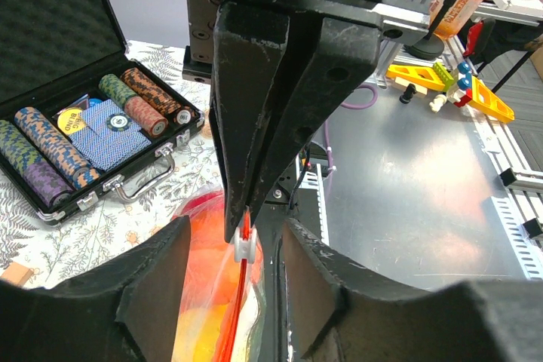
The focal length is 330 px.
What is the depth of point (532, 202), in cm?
62.2
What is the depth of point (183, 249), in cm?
13.0
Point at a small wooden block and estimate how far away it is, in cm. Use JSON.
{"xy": [17, 274], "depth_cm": 40.6}
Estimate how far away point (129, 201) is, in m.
0.494
